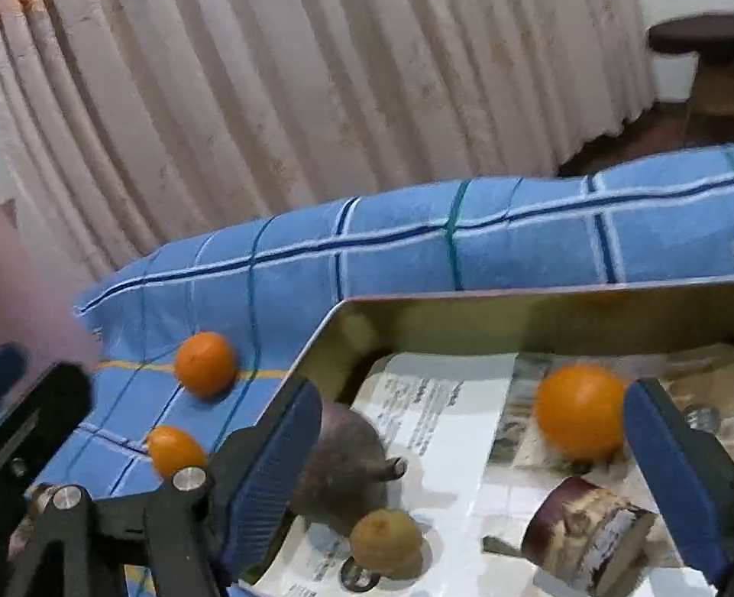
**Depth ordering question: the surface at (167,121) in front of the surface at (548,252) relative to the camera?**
no

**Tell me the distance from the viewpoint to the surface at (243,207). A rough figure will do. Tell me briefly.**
I'd estimate 107 centimetres.

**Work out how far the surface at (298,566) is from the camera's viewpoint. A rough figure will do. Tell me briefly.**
I'd say 18 centimetres.

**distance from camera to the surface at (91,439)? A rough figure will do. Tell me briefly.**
Maybe 33 centimetres.

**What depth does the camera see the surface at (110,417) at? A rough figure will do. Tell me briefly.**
Roughly 35 centimetres.

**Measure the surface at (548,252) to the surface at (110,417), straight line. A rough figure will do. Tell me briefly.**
My estimate is 36 centimetres.

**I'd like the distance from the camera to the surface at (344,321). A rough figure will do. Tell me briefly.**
24 centimetres.

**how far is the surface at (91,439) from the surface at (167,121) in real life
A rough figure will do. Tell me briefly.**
Approximately 84 centimetres.

